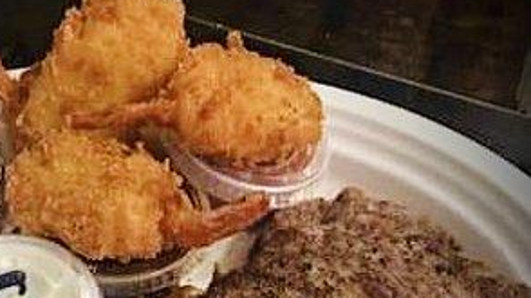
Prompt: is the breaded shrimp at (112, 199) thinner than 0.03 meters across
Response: No.

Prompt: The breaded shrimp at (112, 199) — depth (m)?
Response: Depth: 0.741 meters.

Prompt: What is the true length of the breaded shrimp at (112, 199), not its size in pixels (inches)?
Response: Somewhere around 3.5 inches.

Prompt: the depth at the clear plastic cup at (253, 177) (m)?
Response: Somewhere near 0.778 meters.

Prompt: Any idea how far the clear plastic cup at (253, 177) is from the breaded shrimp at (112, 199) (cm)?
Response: Best guess: 6.5 centimeters.

